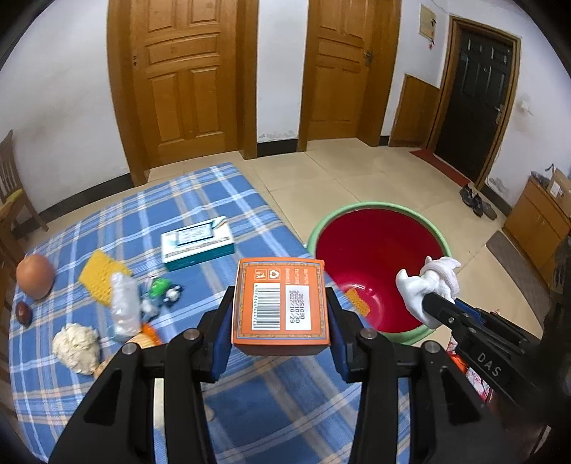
Prompt: What distance separates pixel (381,246) from pixel (383,344)? Measure in metres. Tell me briefly.
Response: I get 0.394 m.

Prompt: What is the Euclidean distance between pixel (216,273) and pixel (232,232)? Measure in metres. Tell me briefly.
Response: Straight line: 0.066 m.

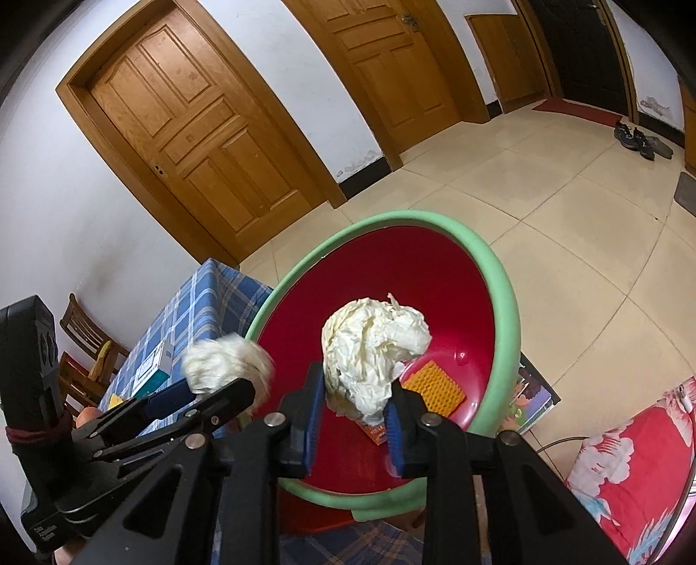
Prompt: What distance separates pixel (228,220) from pixel (474,368)? Measure in metres. Tell me briefly.
Response: I get 1.741 m.

Prompt: What is the Euclidean distance between pixel (469,113) and pixel (537,396)? Measure in metres. Tell me briefly.
Response: Straight line: 2.119 m.

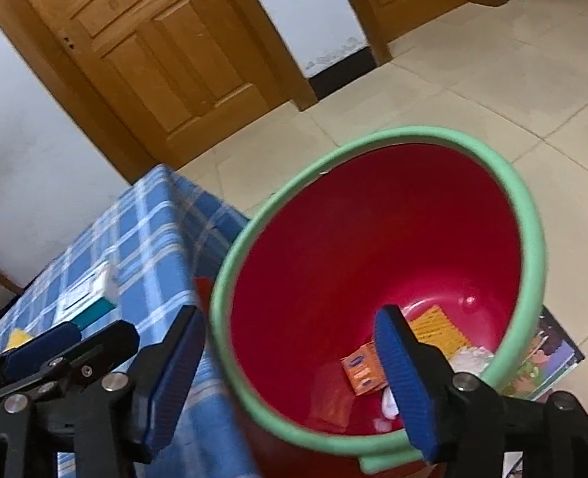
Prompt: What distance separates pixel (196,181) from pixel (379,231)? Measure in metres. Tell me briefly.
Response: I get 1.458 m.

Prompt: What is the Euclidean distance between pixel (256,379) and pixel (382,137)? Measure in metres. Tell me briefly.
Response: Straight line: 0.216 m.

